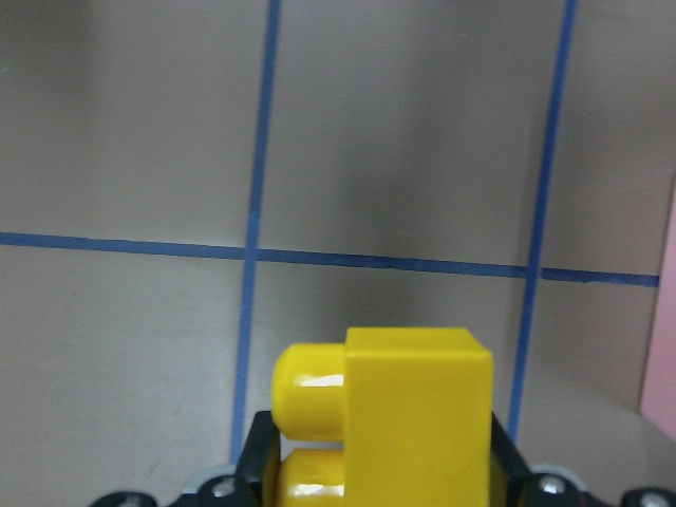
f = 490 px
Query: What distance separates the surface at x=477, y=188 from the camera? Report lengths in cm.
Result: 41.4
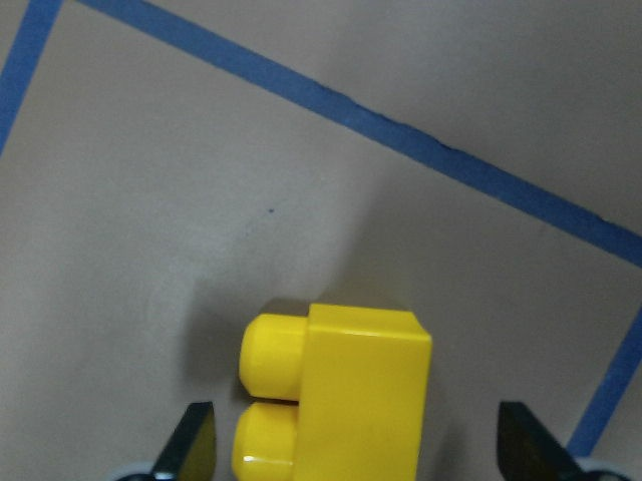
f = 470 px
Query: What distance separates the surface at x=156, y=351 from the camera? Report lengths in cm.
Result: 16.9
